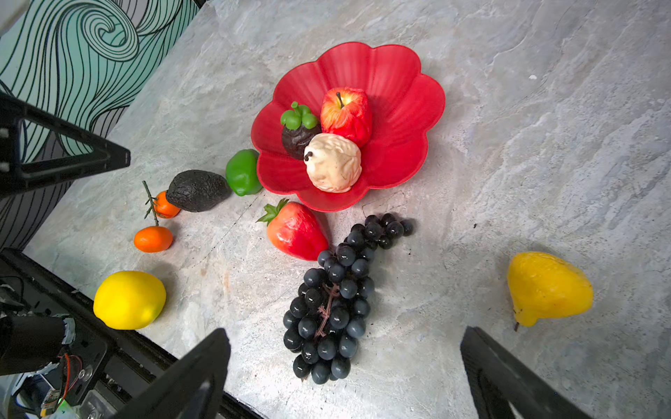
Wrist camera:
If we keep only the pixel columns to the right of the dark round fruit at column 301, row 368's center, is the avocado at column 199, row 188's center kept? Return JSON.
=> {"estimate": "no"}
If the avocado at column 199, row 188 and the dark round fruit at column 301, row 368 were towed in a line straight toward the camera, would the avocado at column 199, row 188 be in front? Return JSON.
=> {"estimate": "no"}
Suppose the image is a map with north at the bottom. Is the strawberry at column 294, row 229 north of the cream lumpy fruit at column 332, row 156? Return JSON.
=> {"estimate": "yes"}
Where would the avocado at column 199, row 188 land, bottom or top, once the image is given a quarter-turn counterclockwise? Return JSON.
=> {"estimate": "bottom"}
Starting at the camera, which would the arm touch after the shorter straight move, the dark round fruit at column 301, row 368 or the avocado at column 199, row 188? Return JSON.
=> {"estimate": "the dark round fruit"}
